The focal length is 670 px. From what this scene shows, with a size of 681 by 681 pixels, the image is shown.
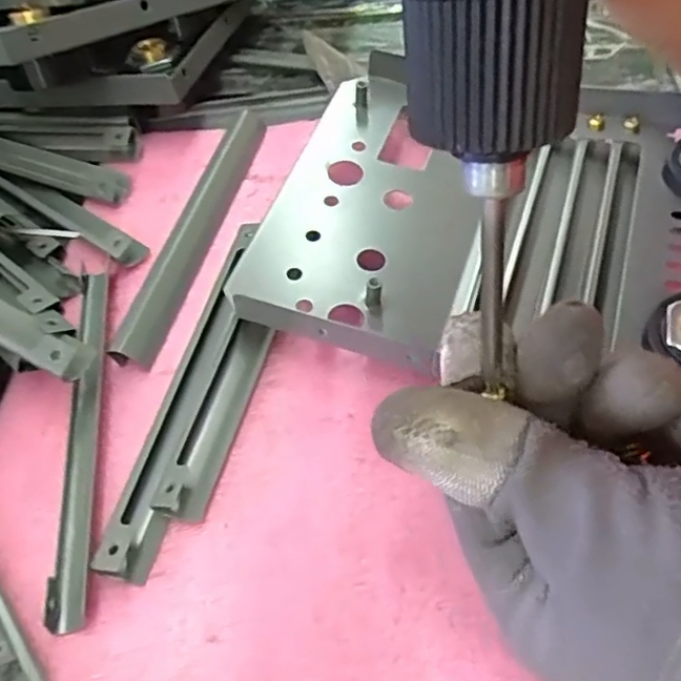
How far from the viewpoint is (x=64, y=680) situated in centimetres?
19.4

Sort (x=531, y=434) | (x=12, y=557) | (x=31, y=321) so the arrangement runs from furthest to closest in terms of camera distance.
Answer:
(x=31, y=321) > (x=12, y=557) > (x=531, y=434)

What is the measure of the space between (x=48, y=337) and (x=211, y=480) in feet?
0.247

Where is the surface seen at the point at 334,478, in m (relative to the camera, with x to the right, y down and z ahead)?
(-0.002, 0.046, 0.222)

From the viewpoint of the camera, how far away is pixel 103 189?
0.313 m

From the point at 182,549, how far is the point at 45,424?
3.00 inches

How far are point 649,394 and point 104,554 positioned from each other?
6.33 inches

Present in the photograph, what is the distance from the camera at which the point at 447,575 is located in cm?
19.9

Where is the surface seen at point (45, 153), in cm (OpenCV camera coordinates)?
(-14.8, -9.4, 33.6)

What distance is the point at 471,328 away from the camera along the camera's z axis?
0.164 metres

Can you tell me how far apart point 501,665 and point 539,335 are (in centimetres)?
9.5

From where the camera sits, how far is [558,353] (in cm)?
15.1

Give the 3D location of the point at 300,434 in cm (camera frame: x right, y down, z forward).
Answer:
(-1.4, 3.3, 23.4)

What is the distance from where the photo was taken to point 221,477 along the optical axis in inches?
8.92

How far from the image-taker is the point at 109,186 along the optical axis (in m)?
0.314

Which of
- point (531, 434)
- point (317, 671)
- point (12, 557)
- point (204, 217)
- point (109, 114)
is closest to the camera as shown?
point (531, 434)

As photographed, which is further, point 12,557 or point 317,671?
point 12,557

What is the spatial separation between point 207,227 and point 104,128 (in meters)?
0.090

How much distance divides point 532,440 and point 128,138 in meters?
0.266

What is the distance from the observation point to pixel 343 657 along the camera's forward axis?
0.622ft

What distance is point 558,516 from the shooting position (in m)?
0.136

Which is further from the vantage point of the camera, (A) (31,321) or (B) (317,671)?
(A) (31,321)

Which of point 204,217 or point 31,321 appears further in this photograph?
point 204,217
